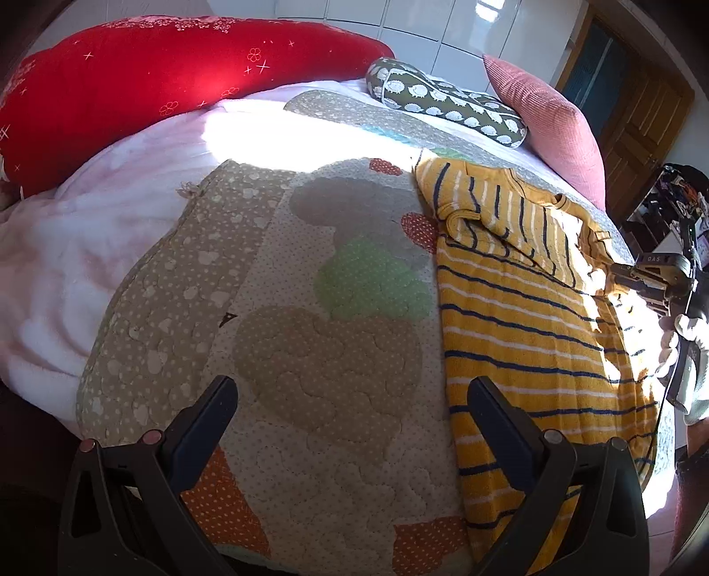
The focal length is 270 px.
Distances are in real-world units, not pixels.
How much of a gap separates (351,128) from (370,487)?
45.2cm

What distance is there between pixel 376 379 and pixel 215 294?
0.128 meters

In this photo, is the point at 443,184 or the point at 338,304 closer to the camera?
the point at 338,304

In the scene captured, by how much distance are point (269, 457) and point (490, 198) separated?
0.362m

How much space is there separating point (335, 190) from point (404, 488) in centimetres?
27.8

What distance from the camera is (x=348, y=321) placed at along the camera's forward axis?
0.196 meters

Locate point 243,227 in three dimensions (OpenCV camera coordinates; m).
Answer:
(-0.098, -0.064, 0.229)

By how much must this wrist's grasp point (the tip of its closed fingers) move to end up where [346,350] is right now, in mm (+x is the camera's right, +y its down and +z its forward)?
(-4, 0, 51)

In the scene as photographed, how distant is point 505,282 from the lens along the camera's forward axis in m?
0.243

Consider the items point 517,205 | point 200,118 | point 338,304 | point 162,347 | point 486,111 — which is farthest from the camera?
point 486,111

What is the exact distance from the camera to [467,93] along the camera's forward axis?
0.553 m

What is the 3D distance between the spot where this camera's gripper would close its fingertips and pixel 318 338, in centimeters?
5.6

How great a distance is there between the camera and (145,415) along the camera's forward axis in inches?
4.75

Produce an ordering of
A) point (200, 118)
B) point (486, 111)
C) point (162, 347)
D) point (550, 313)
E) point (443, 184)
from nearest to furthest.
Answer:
1. point (162, 347)
2. point (550, 313)
3. point (443, 184)
4. point (200, 118)
5. point (486, 111)

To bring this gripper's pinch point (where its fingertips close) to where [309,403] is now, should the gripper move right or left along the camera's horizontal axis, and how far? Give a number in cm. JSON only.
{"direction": "left", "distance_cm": 2.5}

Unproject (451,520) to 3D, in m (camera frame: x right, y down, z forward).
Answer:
(0.065, 0.145, 0.125)

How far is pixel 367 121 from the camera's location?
393 millimetres

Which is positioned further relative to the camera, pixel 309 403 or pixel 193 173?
pixel 193 173

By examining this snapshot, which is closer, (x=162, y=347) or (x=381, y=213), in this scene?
(x=162, y=347)

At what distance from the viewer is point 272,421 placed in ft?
0.458

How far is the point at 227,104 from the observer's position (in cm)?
39.5

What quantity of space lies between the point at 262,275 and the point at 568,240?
15.57 inches

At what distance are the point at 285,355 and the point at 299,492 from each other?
85 mm

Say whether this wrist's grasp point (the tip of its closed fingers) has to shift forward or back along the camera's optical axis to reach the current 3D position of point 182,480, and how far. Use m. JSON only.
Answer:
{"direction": "back", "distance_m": 0.076}

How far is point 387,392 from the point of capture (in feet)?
0.558

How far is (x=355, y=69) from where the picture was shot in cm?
56.7

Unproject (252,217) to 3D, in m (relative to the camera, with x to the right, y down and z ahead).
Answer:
(-0.094, -0.076, 0.238)
